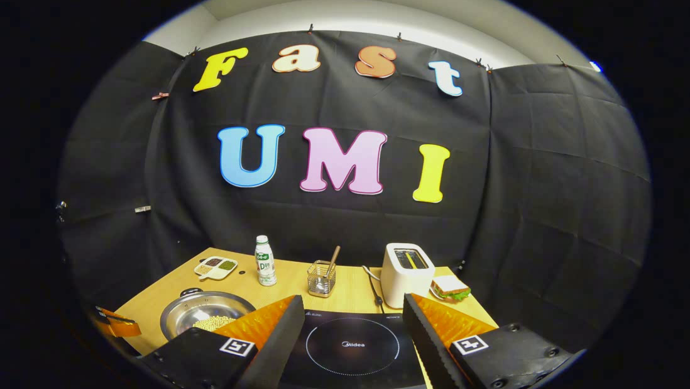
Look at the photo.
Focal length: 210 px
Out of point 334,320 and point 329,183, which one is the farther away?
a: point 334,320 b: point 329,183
b
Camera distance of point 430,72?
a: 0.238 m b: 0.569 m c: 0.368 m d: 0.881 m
d
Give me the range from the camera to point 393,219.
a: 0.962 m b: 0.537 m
a
